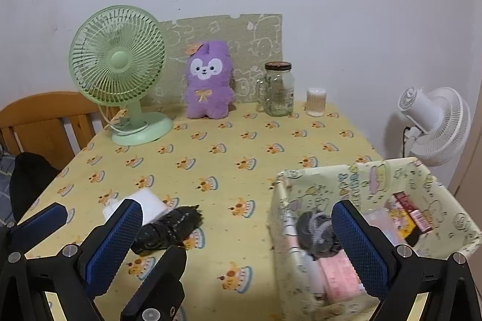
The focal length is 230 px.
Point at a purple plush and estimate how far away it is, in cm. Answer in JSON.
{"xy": [208, 94], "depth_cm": 59.1}
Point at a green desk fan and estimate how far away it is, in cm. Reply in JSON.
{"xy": [117, 55], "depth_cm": 37.8}
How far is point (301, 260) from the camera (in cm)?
13.8
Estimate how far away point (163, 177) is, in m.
0.40
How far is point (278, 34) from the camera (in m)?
0.62
